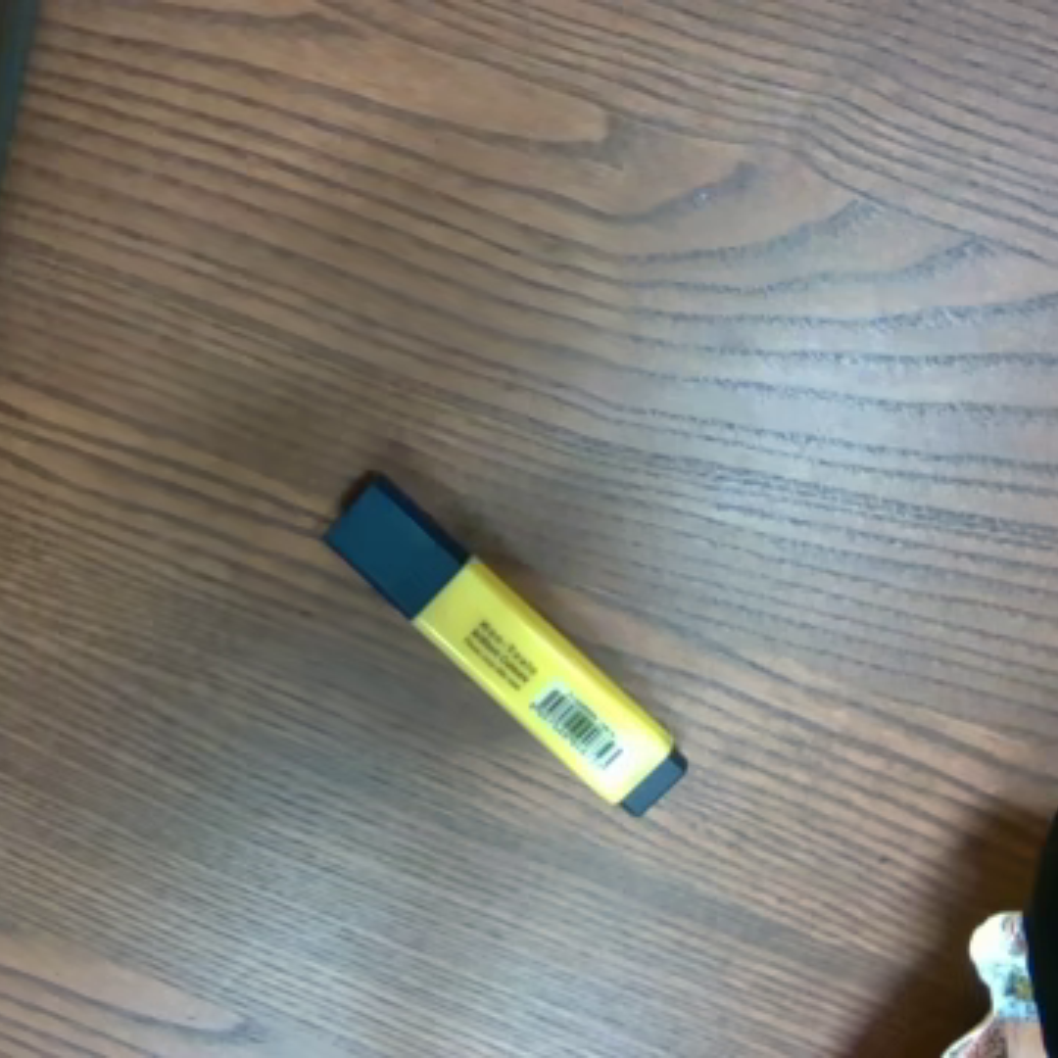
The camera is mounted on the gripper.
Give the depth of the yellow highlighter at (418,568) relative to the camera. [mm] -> 251 millimetres
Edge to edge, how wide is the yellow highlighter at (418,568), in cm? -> 2.4 centimetres
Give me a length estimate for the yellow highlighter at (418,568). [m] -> 0.114 metres
